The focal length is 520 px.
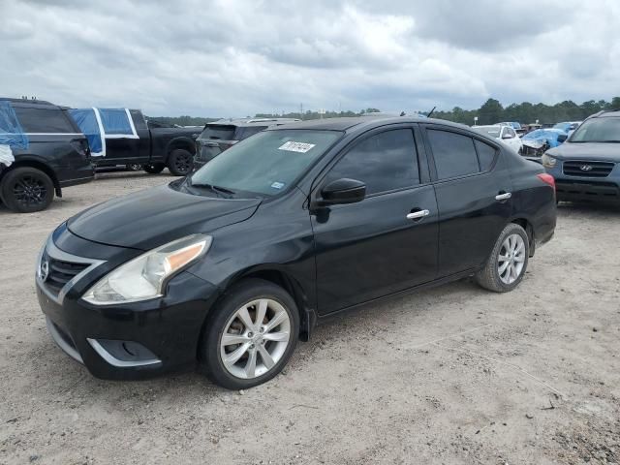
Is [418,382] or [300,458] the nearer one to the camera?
[300,458]

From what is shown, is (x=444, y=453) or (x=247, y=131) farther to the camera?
(x=247, y=131)

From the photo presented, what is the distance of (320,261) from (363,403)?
93 centimetres

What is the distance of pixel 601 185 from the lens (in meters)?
8.35

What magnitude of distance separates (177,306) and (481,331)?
2484 millimetres

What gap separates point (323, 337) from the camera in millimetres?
4035

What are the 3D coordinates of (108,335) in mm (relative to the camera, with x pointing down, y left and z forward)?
(562, 1100, 2850)

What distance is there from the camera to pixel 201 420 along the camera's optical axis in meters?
2.96

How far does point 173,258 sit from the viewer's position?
9.61 ft

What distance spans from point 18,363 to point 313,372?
79.6 inches

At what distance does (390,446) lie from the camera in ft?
9.02

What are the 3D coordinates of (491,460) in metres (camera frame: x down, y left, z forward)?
(1.14, -0.91, 2.62)

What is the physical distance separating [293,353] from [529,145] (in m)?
18.1

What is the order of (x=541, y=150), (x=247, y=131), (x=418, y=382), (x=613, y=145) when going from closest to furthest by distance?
(x=418, y=382) → (x=613, y=145) → (x=247, y=131) → (x=541, y=150)

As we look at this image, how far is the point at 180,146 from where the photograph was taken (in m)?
14.7

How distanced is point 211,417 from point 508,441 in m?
1.63

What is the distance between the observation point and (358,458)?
265 cm

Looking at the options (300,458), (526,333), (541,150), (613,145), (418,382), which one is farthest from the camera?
(541,150)

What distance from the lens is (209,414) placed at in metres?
3.02

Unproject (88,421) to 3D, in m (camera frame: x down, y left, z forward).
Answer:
(1.07, 1.25, 2.95)

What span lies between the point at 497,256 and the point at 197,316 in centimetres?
302

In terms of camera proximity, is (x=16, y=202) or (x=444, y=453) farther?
(x=16, y=202)

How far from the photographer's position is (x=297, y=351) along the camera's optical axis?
3.80 metres
